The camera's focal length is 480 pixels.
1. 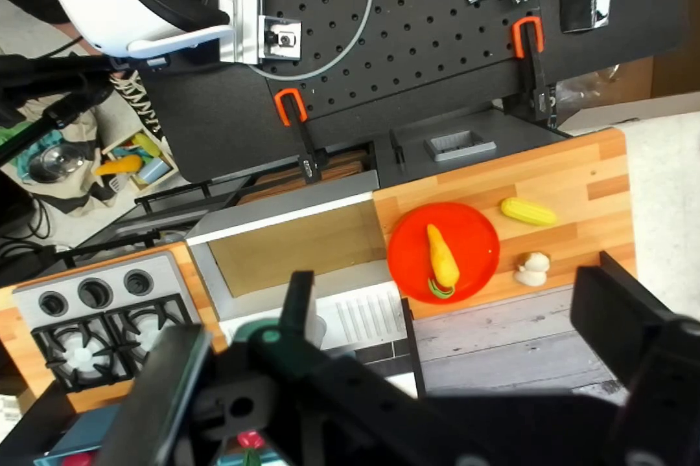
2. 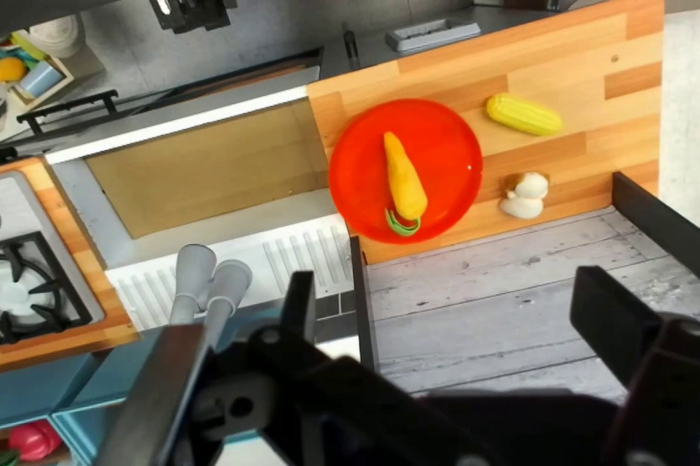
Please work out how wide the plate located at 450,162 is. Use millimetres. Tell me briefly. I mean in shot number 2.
180 mm

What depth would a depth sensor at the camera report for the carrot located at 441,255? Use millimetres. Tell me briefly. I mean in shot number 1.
About 752 mm.

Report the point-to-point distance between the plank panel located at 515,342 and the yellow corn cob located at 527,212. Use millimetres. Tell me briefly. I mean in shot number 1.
Somewhere around 204 mm.

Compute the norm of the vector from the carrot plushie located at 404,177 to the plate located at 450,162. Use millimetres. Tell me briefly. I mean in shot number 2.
Close to 66 mm.

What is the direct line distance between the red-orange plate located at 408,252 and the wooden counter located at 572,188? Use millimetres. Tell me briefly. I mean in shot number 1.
The distance is about 281 mm.

